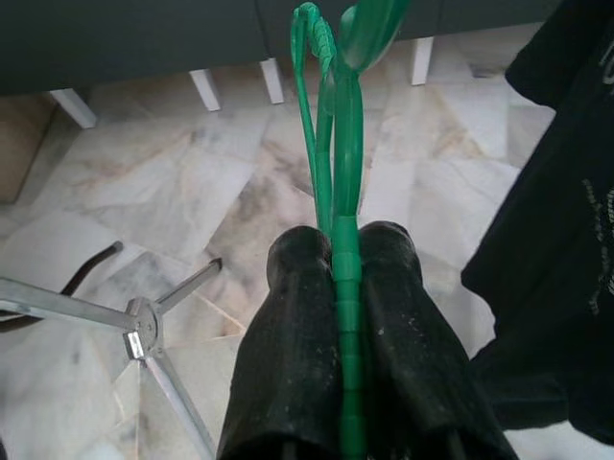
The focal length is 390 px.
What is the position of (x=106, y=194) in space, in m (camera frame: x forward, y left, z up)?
(1.018, 0.543, 0.107)

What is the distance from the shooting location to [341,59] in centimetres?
7.8

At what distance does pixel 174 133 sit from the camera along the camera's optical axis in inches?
43.30

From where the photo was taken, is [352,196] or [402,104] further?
[402,104]

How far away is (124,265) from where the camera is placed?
89.8cm

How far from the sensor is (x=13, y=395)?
0.794 metres

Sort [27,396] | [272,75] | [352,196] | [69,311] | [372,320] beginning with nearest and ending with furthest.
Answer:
[372,320] → [352,196] → [69,311] → [27,396] → [272,75]

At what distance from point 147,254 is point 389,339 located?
933 mm

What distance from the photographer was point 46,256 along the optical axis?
940mm

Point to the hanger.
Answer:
(341, 183)

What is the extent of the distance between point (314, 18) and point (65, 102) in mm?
1152

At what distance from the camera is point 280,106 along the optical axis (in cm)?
110.1

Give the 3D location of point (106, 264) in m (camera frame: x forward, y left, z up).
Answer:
(0.904, 0.479, -0.071)

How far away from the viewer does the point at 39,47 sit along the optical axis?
0.830m

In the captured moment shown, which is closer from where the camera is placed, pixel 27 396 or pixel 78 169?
pixel 27 396

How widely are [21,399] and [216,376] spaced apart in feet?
1.373

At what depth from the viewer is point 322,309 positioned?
0.067 m

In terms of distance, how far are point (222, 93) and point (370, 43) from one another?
46.76 inches
